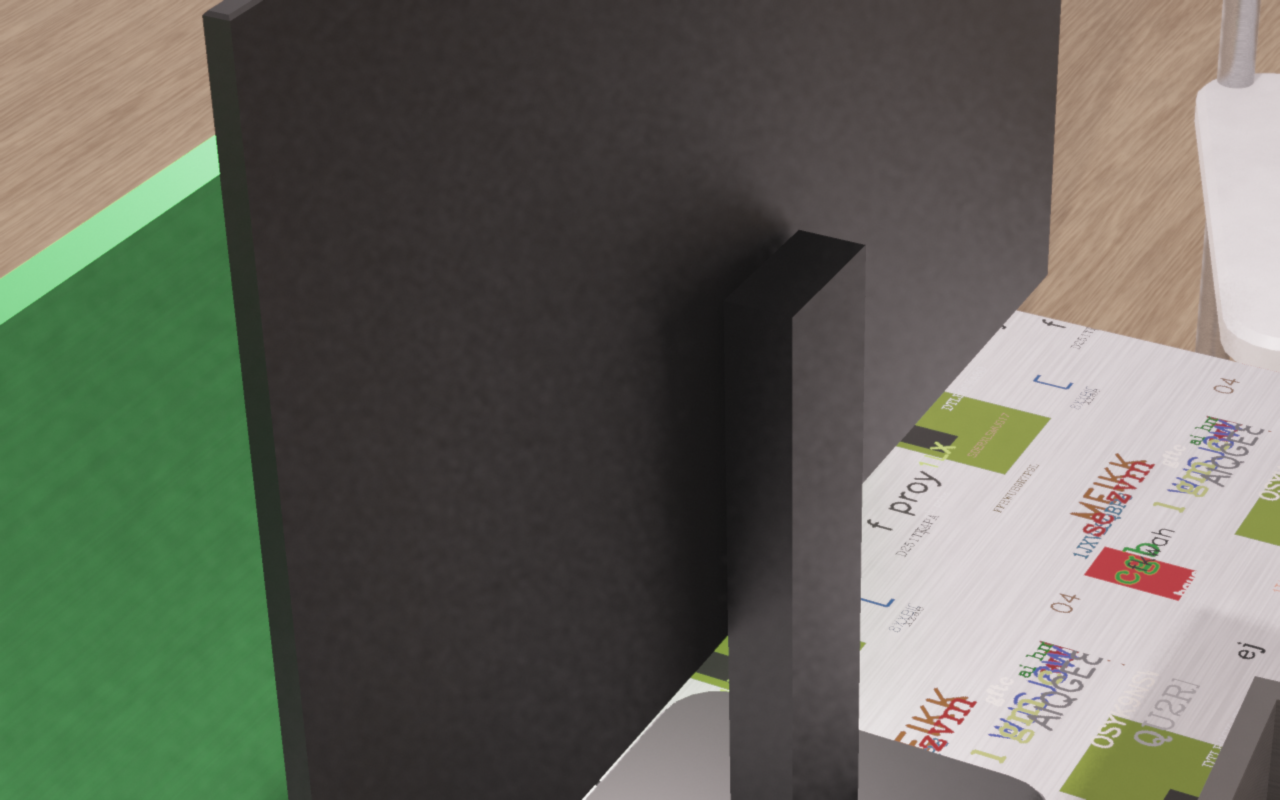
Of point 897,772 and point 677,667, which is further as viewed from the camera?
point 897,772

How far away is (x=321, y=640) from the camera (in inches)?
31.35

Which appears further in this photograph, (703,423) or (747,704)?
(747,704)

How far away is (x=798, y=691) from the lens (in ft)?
3.42

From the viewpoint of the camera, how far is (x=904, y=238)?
1104 mm

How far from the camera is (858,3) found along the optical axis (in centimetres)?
101.6

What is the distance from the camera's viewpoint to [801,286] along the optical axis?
3.207ft

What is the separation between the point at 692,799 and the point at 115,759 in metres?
0.23

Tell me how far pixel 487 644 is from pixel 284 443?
0.480ft

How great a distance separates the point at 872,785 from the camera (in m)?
1.18

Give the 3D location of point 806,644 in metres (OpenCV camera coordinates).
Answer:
(0.058, 0.085, 1.038)

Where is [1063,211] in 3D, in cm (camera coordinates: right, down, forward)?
(43.7, -19.4, 308.7)

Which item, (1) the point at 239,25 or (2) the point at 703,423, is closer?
(1) the point at 239,25

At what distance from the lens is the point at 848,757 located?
1102 mm

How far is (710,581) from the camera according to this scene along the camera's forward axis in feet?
3.34

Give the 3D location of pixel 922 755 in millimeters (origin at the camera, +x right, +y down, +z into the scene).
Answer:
(113, 142, 1200)

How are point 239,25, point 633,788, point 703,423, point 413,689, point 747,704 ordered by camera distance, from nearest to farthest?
point 239,25 → point 413,689 → point 703,423 → point 747,704 → point 633,788

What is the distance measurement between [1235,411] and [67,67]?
226.5cm

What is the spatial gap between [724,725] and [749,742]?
16.3cm

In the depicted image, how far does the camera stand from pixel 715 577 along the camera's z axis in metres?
1.02

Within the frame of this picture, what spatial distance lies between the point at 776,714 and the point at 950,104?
24.0 cm

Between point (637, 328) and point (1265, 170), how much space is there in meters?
1.31

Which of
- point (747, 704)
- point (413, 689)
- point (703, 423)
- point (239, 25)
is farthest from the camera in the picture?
point (747, 704)
